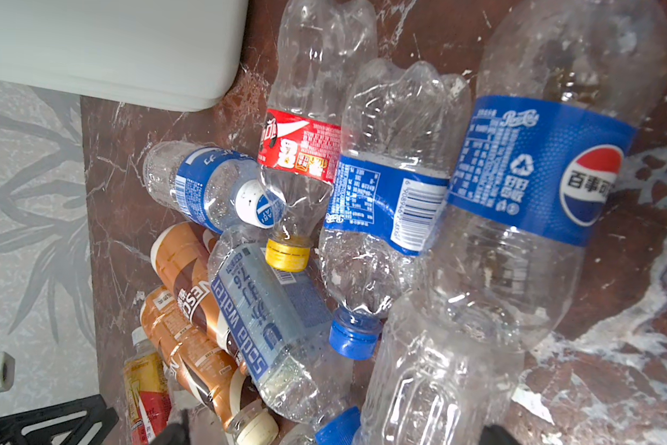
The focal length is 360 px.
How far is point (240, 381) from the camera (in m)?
0.315
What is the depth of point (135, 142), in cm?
52.2
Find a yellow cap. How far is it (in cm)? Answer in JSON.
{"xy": [290, 258], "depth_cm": 24.1}
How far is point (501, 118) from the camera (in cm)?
13.3
